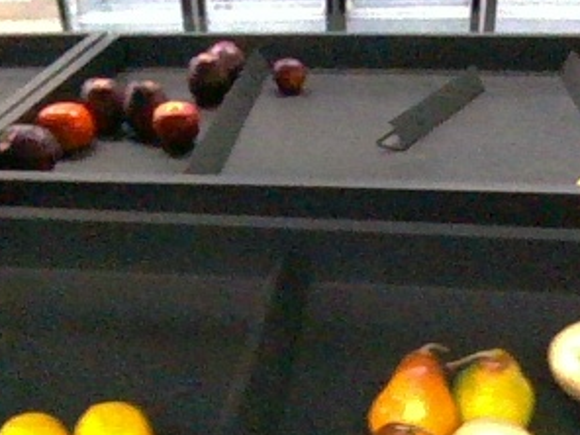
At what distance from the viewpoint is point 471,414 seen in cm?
66.1

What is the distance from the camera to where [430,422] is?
0.651 m

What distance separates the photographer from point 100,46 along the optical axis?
1.702 meters

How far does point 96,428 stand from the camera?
2.120 feet

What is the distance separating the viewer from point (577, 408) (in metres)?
0.714

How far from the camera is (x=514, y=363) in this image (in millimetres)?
713

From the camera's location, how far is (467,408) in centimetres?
66.9

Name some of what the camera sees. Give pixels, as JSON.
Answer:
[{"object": "small dark red fruits", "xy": [71, 126]}]
